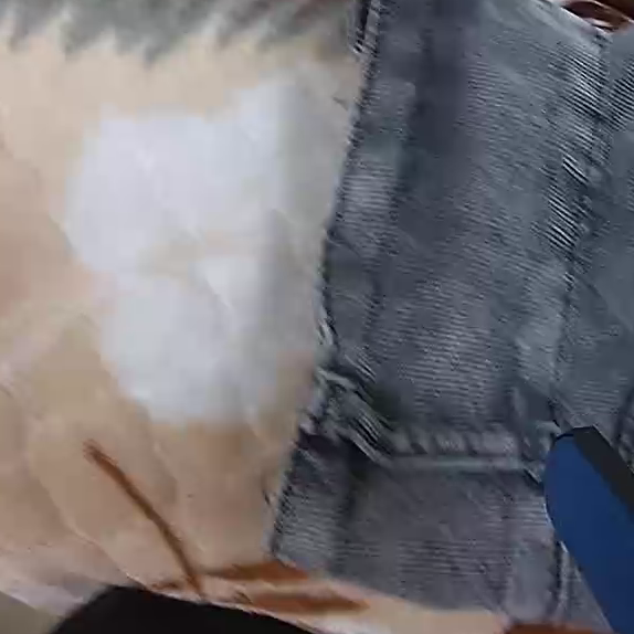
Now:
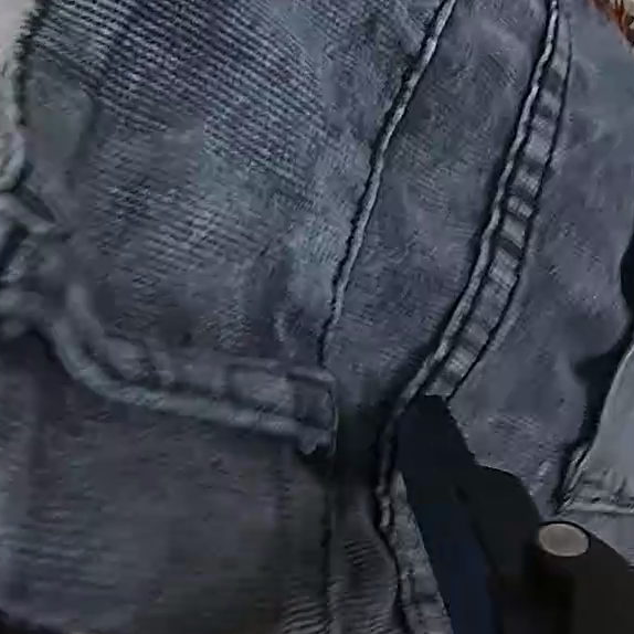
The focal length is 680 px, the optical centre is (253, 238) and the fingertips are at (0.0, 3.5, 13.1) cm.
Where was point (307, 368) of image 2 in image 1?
[541, 422]
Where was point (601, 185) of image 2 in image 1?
out of view
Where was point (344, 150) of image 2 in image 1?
[547, 267]
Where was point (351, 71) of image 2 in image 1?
[543, 210]
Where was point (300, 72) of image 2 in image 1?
[505, 224]
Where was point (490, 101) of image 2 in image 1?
out of view
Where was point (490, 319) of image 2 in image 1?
out of view
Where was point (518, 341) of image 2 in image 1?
out of view
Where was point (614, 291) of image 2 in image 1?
out of view
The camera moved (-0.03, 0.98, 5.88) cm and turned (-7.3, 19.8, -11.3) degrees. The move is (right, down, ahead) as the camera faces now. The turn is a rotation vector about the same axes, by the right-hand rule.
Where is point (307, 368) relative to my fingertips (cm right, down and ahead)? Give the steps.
Same point in image 1: (541, 422)
Lens distortion: too large to triangulate
Estimated depth ~ 11.1 cm
Right of the camera = (x - centre x) * depth / focal length = (307 - 253) * 11.1 / 680 = 0.9 cm
Down from the camera = (y - centre y) * depth / focal length = (368 - 238) * 11.1 / 680 = 2.1 cm
From the fingertips = (right, down, depth) - fingertips = (0.9, 2.1, 11.1) - (0.0, 3.5, 13.1) = (0.9, -1.4, -2.0) cm
If I closed now, would that point be between the fingertips? no
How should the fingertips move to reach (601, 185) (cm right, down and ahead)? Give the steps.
Same point in image 1: out of view, so can't triangulate
Estimated depth ~ 14.5 cm
Right of the camera ~ 8.2 cm
Down from the camera ~ -1.3 cm
From the fingertips = (right, down, depth) - fingertips = (8.2, -1.3, 14.5) - (0.0, 3.5, 13.1) = (8.2, -4.8, 1.4) cm
If I closed now, would that point be between the fingertips? no
